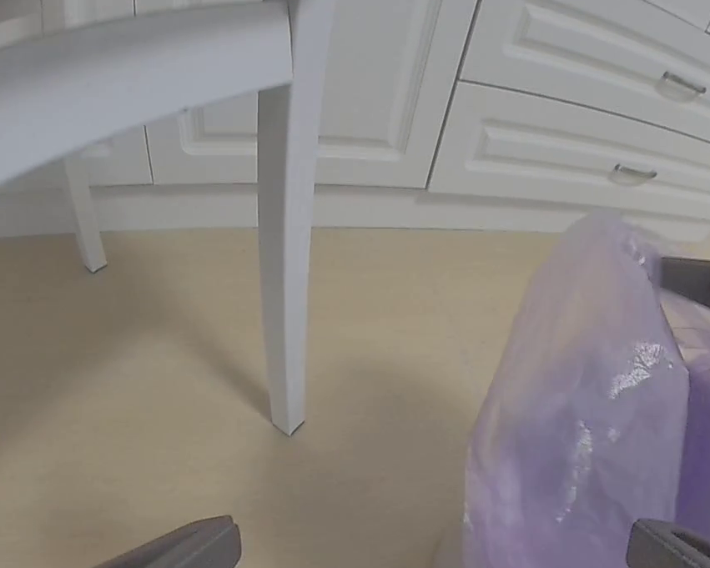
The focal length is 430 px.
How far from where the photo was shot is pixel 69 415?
1.372 ft

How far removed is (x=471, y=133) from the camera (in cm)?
60.6

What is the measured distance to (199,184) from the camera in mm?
611

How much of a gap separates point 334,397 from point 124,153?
42.0 cm

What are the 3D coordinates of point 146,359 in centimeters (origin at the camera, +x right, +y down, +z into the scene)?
(-24.4, 8.4, 48.4)

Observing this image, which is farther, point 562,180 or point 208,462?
point 562,180

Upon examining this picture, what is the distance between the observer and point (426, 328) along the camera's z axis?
57.0 cm

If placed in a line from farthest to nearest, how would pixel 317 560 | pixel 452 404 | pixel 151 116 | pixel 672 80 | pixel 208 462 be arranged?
pixel 672 80, pixel 452 404, pixel 208 462, pixel 317 560, pixel 151 116

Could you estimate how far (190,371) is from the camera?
47.9 cm

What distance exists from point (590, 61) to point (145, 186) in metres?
0.66

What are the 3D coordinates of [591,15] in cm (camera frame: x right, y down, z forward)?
(30.6, -37.7, 48.2)

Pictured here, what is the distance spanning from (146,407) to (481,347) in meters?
0.41

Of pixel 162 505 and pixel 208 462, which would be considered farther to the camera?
pixel 208 462

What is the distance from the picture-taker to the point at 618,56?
525mm

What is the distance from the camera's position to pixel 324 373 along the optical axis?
501mm

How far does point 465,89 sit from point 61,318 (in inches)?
24.00

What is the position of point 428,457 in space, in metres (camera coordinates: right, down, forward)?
(0.074, 0.183, 0.429)

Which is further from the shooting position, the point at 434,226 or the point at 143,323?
the point at 434,226

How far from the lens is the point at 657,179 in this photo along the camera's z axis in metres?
0.71

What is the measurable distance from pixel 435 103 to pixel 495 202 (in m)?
0.23

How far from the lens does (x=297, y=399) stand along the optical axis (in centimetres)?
40.4

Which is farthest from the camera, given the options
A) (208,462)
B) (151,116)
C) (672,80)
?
(672,80)

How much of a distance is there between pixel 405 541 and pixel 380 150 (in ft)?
1.65
